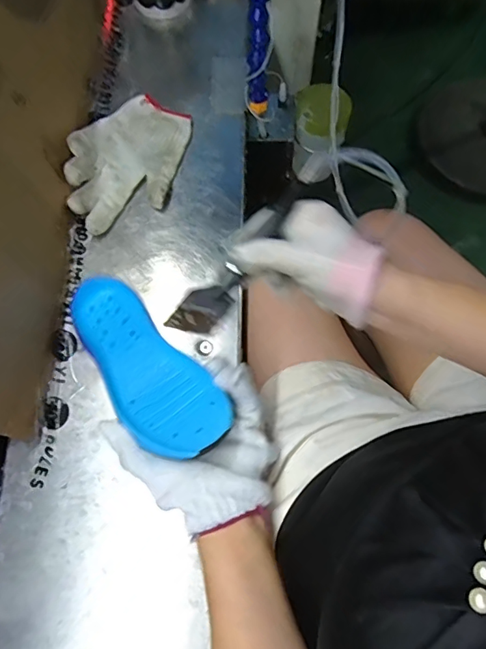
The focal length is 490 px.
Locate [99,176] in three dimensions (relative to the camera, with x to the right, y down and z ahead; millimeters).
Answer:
(-171, -175, 581)

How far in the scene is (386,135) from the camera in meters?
1.302

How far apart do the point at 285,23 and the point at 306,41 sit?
7.8cm

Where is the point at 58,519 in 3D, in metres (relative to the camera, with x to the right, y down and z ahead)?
(-0.184, 0.194, 0.482)

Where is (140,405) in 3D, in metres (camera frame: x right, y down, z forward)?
(-0.094, 0.074, 0.446)

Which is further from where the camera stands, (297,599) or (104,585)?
(104,585)

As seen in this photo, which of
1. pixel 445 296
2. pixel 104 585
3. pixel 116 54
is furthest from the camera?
pixel 116 54

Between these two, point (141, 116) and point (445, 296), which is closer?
point (445, 296)

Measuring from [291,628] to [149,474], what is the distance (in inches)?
6.33

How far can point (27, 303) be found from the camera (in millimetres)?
455

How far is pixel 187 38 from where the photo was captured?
69.0cm

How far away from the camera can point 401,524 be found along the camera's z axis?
282mm

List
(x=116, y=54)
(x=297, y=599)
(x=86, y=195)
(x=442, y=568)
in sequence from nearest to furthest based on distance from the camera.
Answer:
(x=442, y=568)
(x=297, y=599)
(x=86, y=195)
(x=116, y=54)

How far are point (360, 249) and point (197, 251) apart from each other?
0.862 ft

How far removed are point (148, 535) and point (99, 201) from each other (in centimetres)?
37.1

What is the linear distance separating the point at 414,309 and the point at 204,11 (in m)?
0.575

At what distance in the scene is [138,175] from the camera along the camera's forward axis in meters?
0.583

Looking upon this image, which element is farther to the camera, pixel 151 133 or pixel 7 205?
pixel 151 133

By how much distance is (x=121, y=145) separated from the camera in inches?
23.45

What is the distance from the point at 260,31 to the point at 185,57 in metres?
0.170

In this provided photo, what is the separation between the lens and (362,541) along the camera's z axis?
30.1 centimetres

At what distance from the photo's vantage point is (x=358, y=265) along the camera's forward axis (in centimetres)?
34.4

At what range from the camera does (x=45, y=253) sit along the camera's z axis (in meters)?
0.498
